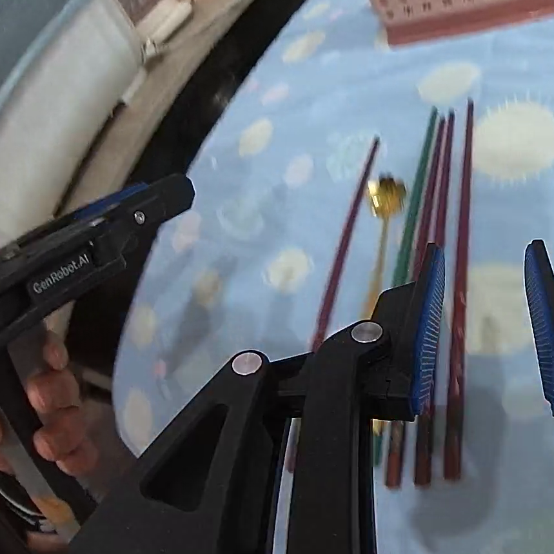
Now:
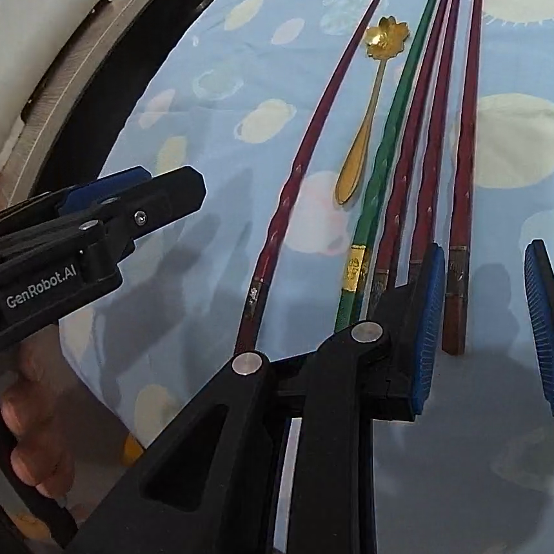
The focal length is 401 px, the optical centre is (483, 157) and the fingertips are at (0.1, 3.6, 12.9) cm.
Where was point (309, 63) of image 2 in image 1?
[321, 212]
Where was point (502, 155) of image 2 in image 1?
[490, 327]
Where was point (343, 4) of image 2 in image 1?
[346, 146]
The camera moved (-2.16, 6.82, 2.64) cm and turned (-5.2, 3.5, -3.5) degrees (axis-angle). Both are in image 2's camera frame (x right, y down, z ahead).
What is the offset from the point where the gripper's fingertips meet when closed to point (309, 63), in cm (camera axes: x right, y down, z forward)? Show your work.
Match in image 1: (321, 212)
Lens distortion: too large to triangulate
Depth ~ 23.4 cm
Right of the camera ~ -11.1 cm
Down from the camera ~ -6.0 cm
From the fingertips = (right, down, depth) - fingertips = (-11.1, -6.0, 23.4) - (0.1, 3.6, 12.9) = (-11.2, -9.6, 10.5) cm
Is that point where the fingertips would close? no
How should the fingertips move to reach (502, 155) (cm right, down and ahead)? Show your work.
Match in image 1: (490, 327)
Lens distortion: too large to triangulate
Depth ~ 17.1 cm
Right of the camera = (x - centre x) * depth / focal length = (502 - 483) * 17.1 / 401 = 0.8 cm
Down from the camera = (y - centre y) * depth / focal length = (155 - 157) * 17.1 / 401 = -0.1 cm
From the fingertips = (right, down, depth) - fingertips = (0.8, -0.1, 17.1) - (0.1, 3.6, 12.9) = (0.7, -3.7, 4.2) cm
Is that point where the fingertips would close? no
